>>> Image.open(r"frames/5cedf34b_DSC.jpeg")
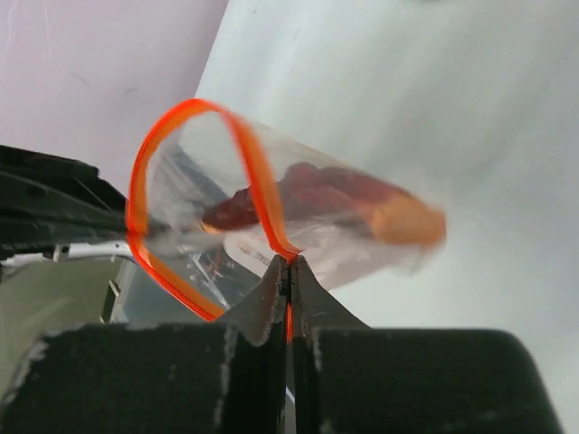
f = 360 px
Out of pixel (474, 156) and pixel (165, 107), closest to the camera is pixel (474, 156).
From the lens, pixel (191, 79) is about 80.1 centimeters away.
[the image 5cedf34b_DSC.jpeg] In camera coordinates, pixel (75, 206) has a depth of 21.6 centimeters.
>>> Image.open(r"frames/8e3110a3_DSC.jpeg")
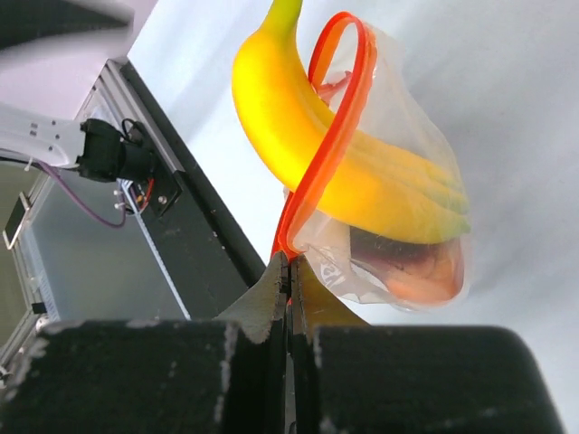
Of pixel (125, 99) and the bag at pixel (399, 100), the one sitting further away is pixel (125, 99).
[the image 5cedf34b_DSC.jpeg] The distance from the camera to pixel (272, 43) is 62.7 centimeters.
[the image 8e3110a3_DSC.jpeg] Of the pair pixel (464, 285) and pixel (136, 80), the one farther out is pixel (136, 80).
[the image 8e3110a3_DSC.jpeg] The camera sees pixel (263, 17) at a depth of 52.9 centimeters.
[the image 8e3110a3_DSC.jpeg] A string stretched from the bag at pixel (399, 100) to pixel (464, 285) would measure 21.2 centimeters.
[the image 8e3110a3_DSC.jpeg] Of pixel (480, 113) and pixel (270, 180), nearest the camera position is pixel (480, 113).
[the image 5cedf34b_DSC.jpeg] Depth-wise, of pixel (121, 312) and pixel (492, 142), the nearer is pixel (492, 142).
